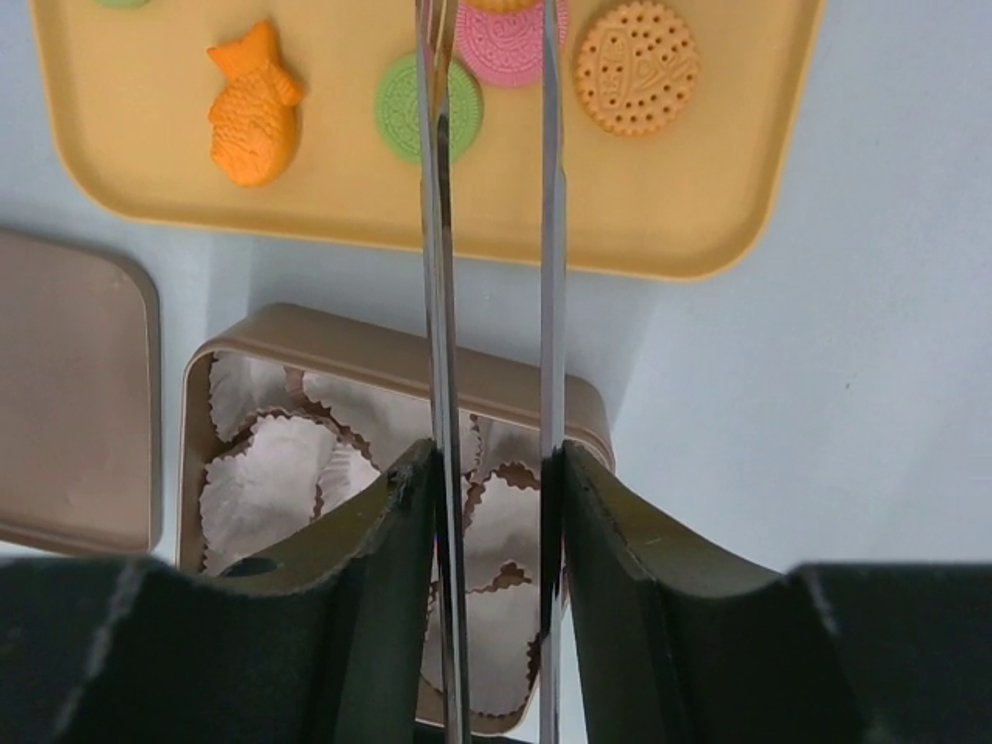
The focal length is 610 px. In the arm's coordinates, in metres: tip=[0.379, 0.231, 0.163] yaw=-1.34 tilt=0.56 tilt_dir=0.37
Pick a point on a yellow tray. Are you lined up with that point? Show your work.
Yellow tray: pixel (670, 205)
Going straight down, the gripper lands at: (527, 311)
Gap right in the image ≈ 0.061 m
Gap up in the image ≈ 0.048 m
Image right, in the arm's axes = (cos(yaw), sin(yaw)) = (cos(-1.34), sin(-1.34)) = (0.229, -0.973)
Image up, in the arm's axes = (-sin(yaw), cos(yaw)) = (0.973, 0.229)
Move = gap right * image right + gap up * image up = 0.061 * (0.229, -0.973) + 0.048 * (0.973, 0.229) = (0.061, -0.048) m
Goal = tip + move = (0.379, 0.231) + (0.061, -0.048) = (0.440, 0.183) m
Distance to move = sqrt(0.061^2 + (-0.048)^2) = 0.078 m
Lined up (within 0.02 m)? 0.078 >= 0.02, so no
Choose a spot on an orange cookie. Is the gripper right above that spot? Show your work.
Orange cookie: pixel (253, 117)
Going straight down, the gripper lands at: (527, 311)
Gap right in the image ≈ -0.111 m
Gap up in the image ≈ 0.085 m
Image right, in the arm's axes = (cos(yaw), sin(yaw)) = (cos(-1.34), sin(-1.34)) = (0.229, -0.973)
Image up, in the arm's axes = (-sin(yaw), cos(yaw)) = (0.973, 0.229)
Move = gap right * image right + gap up * image up = -0.111 * (0.229, -0.973) + 0.085 * (0.973, 0.229) = (0.057, 0.127) m
Goal = tip + move = (0.379, 0.231) + (0.057, 0.127) = (0.436, 0.358) m
Distance to move = sqrt(0.057^2 + 0.127^2) = 0.139 m
Lined up (within 0.02 m)? 0.139 >= 0.02, so no
